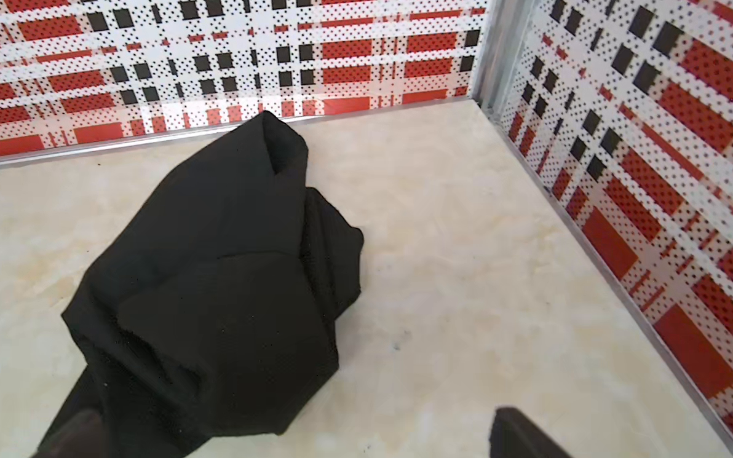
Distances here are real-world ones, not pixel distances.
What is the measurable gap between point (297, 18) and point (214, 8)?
0.104 metres

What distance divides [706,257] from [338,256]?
0.301 meters

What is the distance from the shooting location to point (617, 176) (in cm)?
46.1

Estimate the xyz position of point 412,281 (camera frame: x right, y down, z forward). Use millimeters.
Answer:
(40, 45, 406)

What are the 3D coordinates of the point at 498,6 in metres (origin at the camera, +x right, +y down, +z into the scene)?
(0.161, -0.265, 0.540)

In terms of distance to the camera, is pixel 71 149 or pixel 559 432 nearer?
pixel 559 432

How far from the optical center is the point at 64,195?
0.437m

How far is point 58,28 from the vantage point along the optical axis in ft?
1.386

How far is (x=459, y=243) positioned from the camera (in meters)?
0.439

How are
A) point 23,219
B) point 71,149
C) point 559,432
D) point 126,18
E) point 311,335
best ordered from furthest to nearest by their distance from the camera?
point 71,149, point 126,18, point 23,219, point 559,432, point 311,335

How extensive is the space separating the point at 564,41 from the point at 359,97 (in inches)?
9.90

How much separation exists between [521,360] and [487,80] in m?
0.374

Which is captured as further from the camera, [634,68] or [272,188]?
[634,68]

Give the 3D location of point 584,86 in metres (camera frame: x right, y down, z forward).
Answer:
(0.228, -0.145, 0.479)

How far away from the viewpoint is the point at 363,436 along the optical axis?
31.9cm

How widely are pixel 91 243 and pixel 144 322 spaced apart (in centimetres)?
18.8

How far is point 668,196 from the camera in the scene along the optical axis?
41.2 centimetres

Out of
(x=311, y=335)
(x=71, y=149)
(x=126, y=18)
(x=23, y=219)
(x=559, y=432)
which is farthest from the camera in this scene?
(x=71, y=149)

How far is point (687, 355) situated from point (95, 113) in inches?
28.01

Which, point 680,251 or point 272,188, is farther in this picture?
point 680,251

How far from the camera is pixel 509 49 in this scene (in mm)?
568

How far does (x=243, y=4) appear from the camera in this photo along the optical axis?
0.471 metres

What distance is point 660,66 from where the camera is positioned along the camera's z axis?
39.4 centimetres
